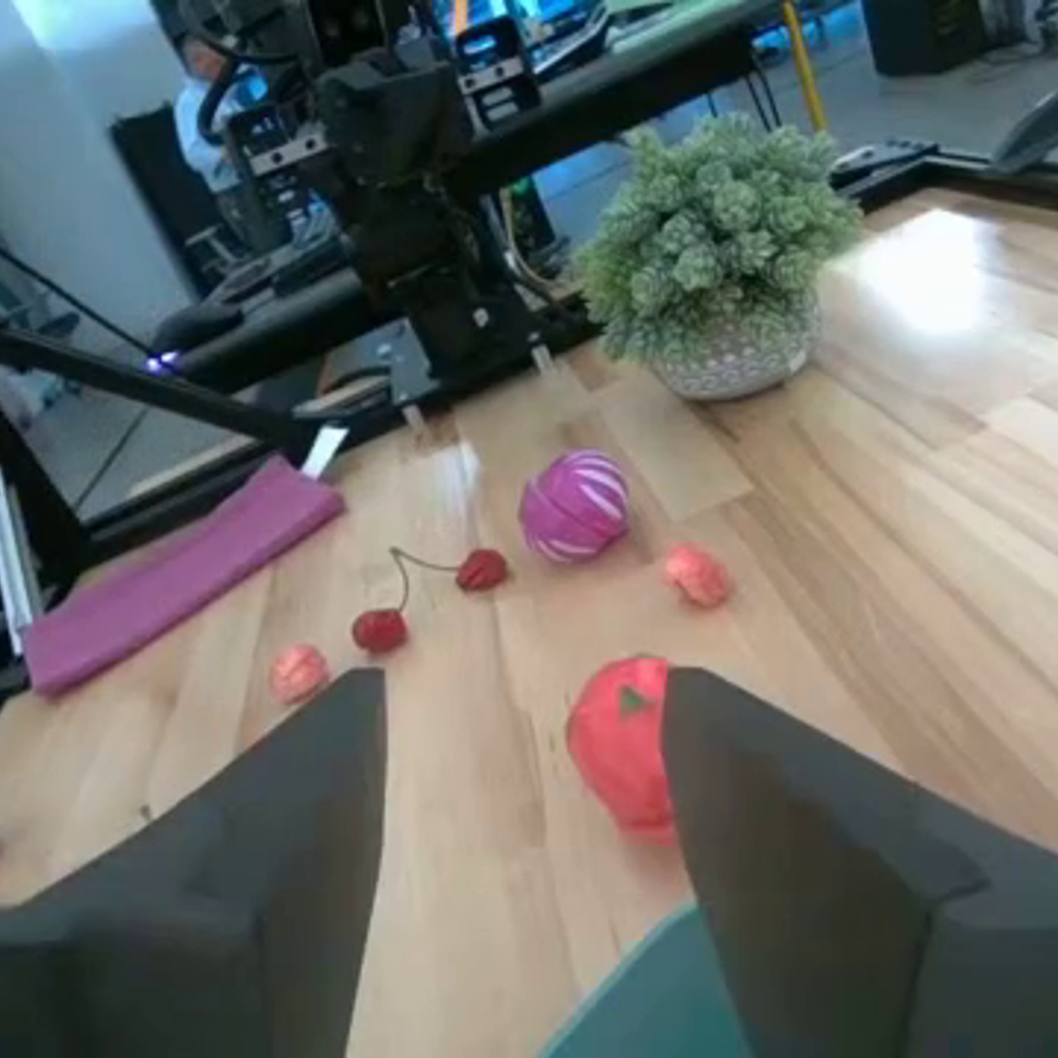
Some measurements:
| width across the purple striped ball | 6 centimetres |
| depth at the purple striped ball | 44 centimetres |
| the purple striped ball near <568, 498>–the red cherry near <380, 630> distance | 11 centimetres |
